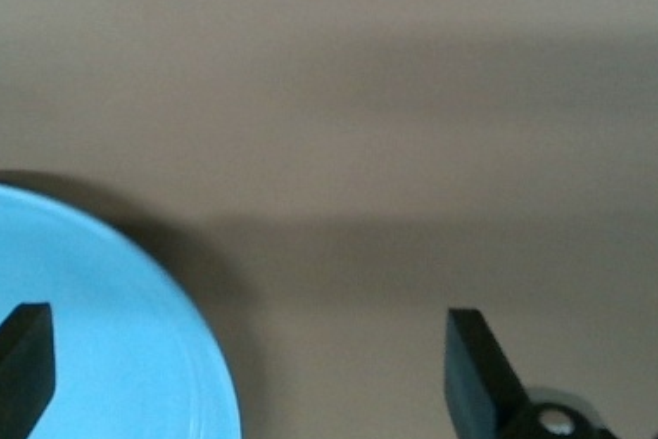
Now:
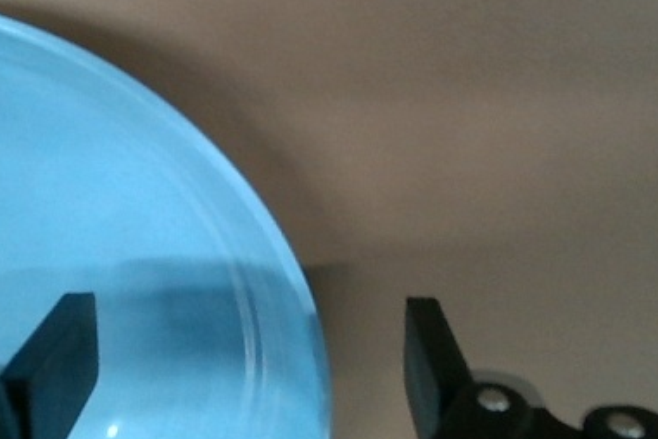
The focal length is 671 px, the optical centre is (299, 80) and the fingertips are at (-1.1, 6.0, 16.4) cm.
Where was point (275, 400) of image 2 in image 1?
[212, 430]
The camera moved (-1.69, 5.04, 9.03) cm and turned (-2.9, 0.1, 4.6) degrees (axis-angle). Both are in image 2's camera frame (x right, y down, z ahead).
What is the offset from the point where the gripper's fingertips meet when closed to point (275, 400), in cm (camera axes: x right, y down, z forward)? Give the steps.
In image 1: (212, 430)
Lens distortion: small
Without the rotation = (212, 430) rotated by (2.9, -0.1, -4.6) degrees = (239, 394)
Disparity in x = 239 - 275 = -36 px
Pixels from centre = 239 - 299 = -60 px
Depth = (focal length · move right - pixels from centre · move ahead) / disparity = (671 · (-1.69) - (-60) · 9.03) / (-36) = (-1133.99 - (-541.8)) / (-36) = -592.19 / (-36) = 16.4 cm
Right of the camera = (x - centre x) · depth / focal length = (275 - 299) · 16.4 / 671 = -0.6 cm
Down from the camera = (y - centre y) · depth / focal length = (400 - 80) · 16.4 / 671 = 7.8 cm
Offset = (right, down, depth) - fingertips = (-0.6, 7.8, 16.4) - (-1.1, 6.0, 16.4) = (0.5, 1.8, 0.0) cm
If I closed now, would that point be between the fingertips? no
